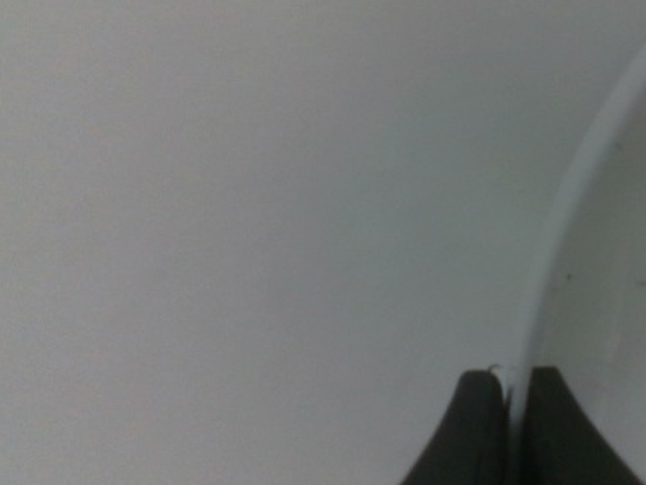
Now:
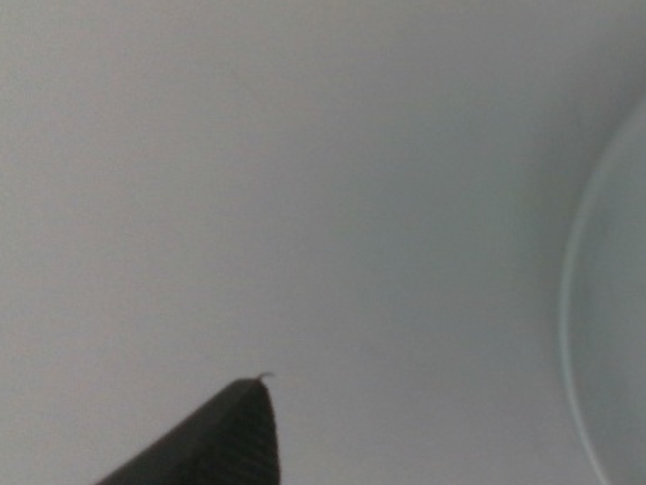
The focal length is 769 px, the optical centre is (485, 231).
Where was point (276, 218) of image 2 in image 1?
[392, 85]
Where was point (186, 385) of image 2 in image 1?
[288, 223]
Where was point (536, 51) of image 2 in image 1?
out of view
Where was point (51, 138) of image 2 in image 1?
out of view
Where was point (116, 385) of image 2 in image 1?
[224, 212]
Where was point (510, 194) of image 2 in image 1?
[601, 102]
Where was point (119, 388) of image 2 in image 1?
[227, 215]
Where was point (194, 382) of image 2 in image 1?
[296, 221]
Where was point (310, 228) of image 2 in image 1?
[421, 100]
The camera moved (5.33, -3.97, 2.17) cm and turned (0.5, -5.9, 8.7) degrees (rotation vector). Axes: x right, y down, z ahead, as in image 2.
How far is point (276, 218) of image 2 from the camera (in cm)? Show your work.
In image 1: (392, 85)
Lens distortion: small
Corrected for the turn = (392, 85) rotated by (-0.5, 5.9, -8.7) degrees = (451, 103)
Parallax in x = 451 − 276 = 175 px
Pixels from centre = 451 − 485 = -34 px
Depth = (focal length × move right − pixels from centre × move ahead) / parallax = (769 × 5.33 − (-34) × 2.17) / 175 = (4098.77 − (-73.78)) / 175 = 4172.55 / 175 = 23.8 cm
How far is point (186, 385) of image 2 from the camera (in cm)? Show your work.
In image 1: (288, 223)
Lens distortion: small
Corrected for the turn = (288, 223) rotated by (-0.5, 5.9, -8.7) degrees = (372, 253)
Parallax in x = 372 − 186 = 186 px
Pixels from centre = 372 − 485 = -113 px
Depth = (focal length × move right − pixels from centre × move ahead) / parallax = (769 × 5.33 − (-113) × 2.17) / 186 = (4098.77 − (-245.21)) / 186 = 4343.98 / 186 = 23.4 cm
